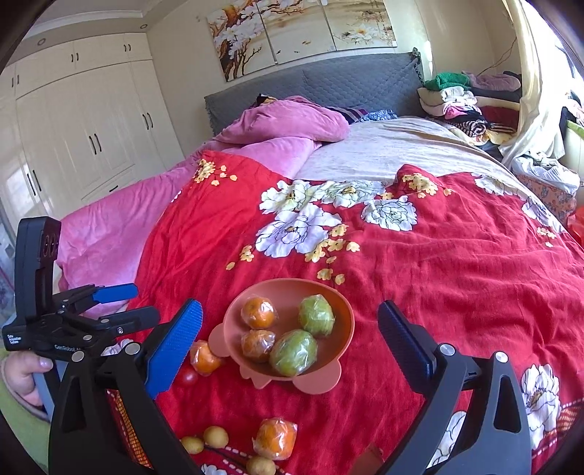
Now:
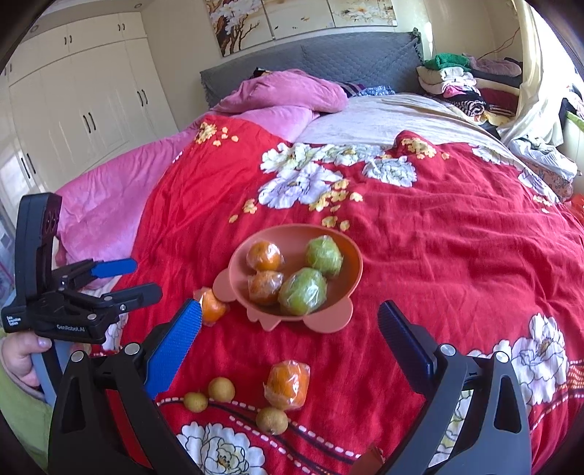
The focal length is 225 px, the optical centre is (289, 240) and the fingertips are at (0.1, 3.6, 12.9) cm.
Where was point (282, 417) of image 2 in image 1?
[270, 465]
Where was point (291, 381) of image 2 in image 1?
[278, 438]
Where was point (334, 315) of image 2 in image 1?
[322, 377]
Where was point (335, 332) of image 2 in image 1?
[323, 393]
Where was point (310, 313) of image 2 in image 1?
[299, 374]
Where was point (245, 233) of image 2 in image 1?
[241, 284]
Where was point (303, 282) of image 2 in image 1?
[292, 347]
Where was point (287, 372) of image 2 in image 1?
[274, 430]
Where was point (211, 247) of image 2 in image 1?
[208, 296]
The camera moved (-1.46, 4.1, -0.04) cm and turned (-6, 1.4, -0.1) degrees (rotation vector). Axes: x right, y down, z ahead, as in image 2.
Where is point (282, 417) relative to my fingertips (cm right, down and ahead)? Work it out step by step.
Match in image 1: (270, 465)
Lens distortion: too large to triangulate
Estimated depth ≈ 13.7 cm
Right of the camera ≈ -0.5 cm
Down from the camera ≈ 14.0 cm
From the fingertips = (right, down, depth) − fingertips = (-0.5, 14.0, 13.7) − (0.1, 3.6, 12.9) = (-0.6, 10.4, 0.8) cm
Between the fingers? no
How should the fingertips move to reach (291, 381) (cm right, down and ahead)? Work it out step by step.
Match in image 1: (278, 438)
Lens distortion: too large to triangulate
Estimated depth ≈ 14.5 cm
Right of the camera ≈ 0.2 cm
Down from the camera ≈ 10.6 cm
From the fingertips = (right, down, depth) − fingertips = (0.2, 10.6, 14.5) − (0.1, 3.6, 12.9) = (0.1, 7.0, 1.6) cm
Between the fingers? no
